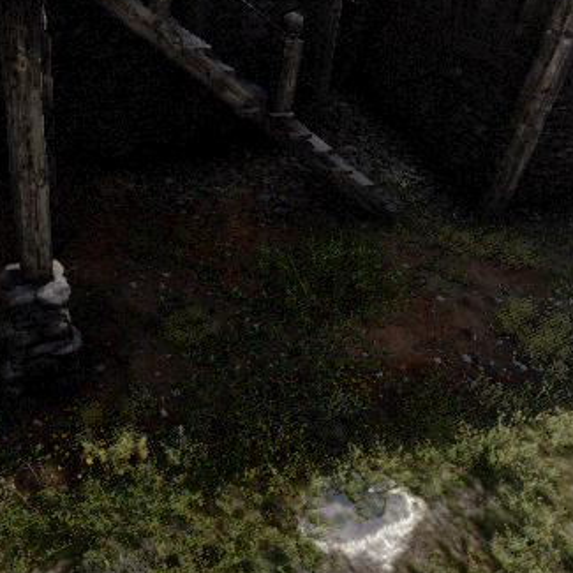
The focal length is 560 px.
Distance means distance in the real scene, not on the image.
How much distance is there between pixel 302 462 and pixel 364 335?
227 cm

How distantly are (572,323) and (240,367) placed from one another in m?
4.57

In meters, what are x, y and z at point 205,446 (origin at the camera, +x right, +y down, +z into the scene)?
(-0.84, 1.54, 5.71)

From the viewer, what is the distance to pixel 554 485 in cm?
621

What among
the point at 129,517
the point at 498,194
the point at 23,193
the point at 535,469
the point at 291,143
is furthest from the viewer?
the point at 498,194

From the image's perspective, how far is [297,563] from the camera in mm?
4887

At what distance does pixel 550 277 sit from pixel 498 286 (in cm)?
101

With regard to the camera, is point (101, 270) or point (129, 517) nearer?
point (129, 517)

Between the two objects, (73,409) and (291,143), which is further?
(291,143)

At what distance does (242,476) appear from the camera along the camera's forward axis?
18.0 feet

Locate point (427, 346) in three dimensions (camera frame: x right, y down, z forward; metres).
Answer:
(1.69, 0.70, 7.73)

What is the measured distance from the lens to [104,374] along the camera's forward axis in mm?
6107

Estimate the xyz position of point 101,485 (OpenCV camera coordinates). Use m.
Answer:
(-1.69, 1.76, 5.10)

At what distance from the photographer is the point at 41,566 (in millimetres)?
4342

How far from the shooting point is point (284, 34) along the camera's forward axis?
735 cm

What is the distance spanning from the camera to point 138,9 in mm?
6179

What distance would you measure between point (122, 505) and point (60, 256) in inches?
155

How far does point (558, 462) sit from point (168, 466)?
3895 mm

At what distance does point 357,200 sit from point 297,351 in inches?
137

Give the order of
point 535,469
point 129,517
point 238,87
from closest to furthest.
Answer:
point 129,517
point 535,469
point 238,87

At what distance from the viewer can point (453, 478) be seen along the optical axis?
5.96 meters

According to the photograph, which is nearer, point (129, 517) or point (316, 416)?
point (129, 517)

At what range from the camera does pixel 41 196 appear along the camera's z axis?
182 inches
